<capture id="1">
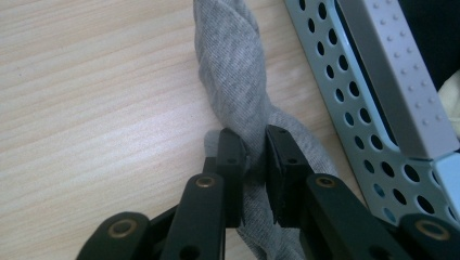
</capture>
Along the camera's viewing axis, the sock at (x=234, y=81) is 4 inches out.
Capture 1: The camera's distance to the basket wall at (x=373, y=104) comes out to 4 inches.
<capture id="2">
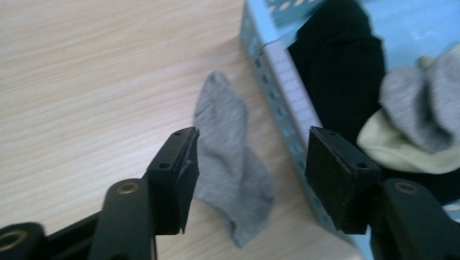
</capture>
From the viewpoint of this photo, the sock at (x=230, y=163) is 8 inches away.
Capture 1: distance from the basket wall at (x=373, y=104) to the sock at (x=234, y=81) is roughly 3 inches
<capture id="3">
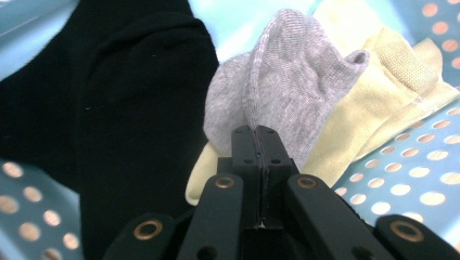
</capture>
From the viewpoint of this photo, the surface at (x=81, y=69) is 5 inches away.
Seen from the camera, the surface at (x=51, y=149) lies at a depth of 5 inches.
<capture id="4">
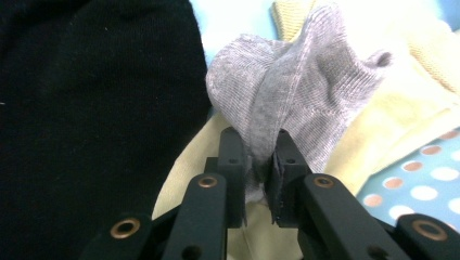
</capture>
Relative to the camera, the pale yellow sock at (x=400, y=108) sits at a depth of 5 inches.
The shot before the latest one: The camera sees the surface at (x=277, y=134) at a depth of 4 inches.
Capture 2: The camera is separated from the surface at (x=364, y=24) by 9 inches.
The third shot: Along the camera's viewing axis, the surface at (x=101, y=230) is 5 inches out.
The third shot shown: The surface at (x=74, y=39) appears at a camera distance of 5 inches.
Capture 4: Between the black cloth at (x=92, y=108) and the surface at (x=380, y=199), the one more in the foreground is the black cloth at (x=92, y=108).
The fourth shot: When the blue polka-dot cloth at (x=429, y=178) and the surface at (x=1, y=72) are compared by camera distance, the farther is the blue polka-dot cloth at (x=429, y=178).
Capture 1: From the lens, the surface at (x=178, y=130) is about 6 inches away.
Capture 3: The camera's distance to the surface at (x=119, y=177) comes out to 5 inches.
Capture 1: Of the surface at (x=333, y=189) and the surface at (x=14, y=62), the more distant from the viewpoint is the surface at (x=14, y=62).
